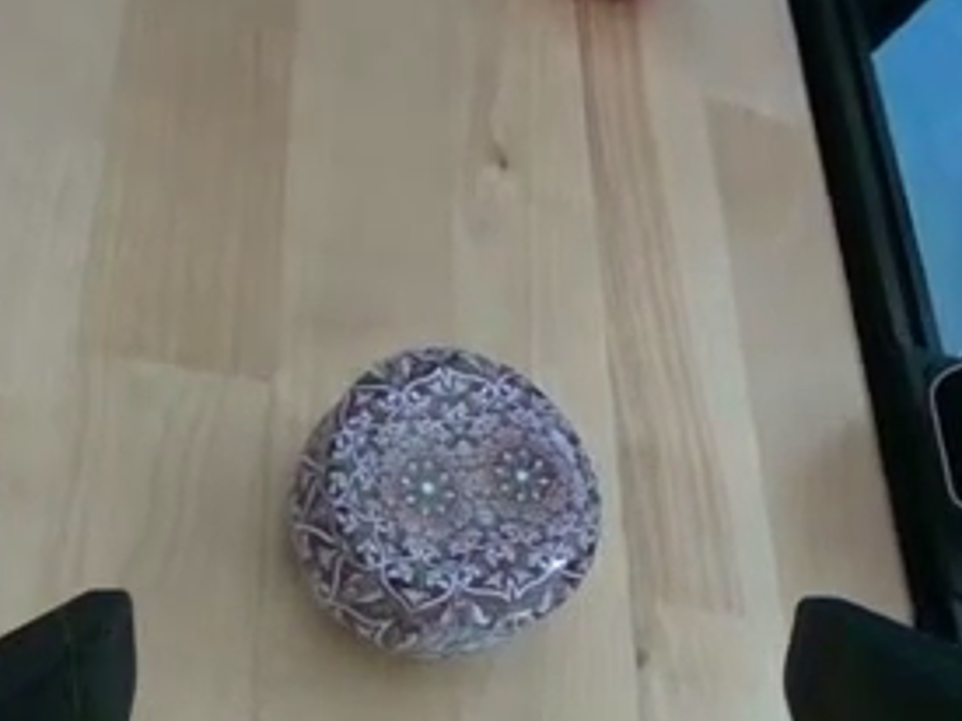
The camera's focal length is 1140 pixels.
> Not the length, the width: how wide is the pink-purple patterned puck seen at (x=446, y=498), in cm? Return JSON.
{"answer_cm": 7}
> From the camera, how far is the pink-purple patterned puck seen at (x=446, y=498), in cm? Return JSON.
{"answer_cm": 23}
